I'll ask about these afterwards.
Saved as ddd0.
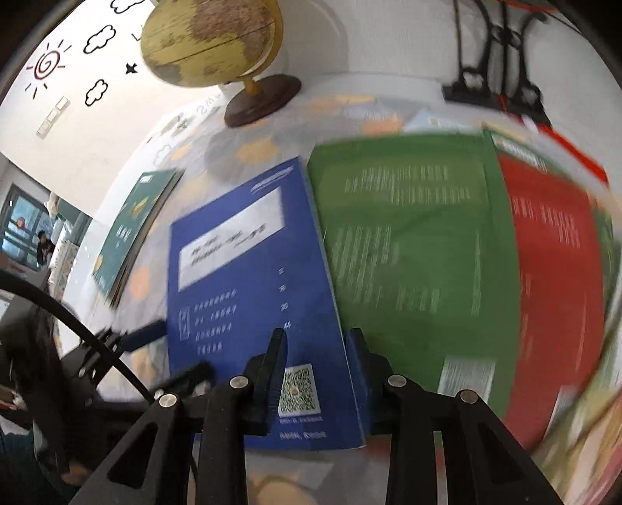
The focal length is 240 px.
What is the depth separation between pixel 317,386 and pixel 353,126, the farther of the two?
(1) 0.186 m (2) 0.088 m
2

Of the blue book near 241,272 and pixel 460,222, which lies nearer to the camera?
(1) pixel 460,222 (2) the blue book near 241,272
1

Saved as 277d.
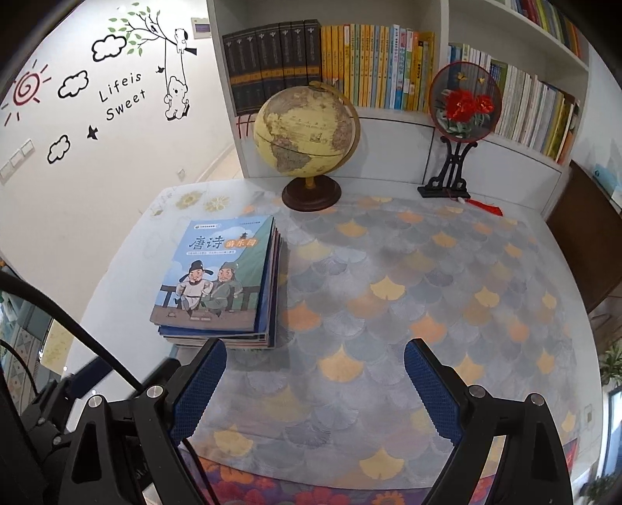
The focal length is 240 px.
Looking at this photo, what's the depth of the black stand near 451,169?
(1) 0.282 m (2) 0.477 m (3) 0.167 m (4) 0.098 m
2

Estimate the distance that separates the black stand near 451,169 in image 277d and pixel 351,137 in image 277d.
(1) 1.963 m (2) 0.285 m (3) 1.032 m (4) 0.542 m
2

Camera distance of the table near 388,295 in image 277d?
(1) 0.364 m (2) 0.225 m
1

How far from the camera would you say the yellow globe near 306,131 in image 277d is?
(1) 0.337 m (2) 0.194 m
1

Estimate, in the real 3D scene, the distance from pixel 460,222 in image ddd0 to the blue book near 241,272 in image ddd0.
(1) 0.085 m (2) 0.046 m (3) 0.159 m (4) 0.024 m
3

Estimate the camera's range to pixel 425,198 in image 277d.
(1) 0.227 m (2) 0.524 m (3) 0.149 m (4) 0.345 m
2

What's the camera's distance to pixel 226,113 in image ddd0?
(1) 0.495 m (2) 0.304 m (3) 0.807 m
2

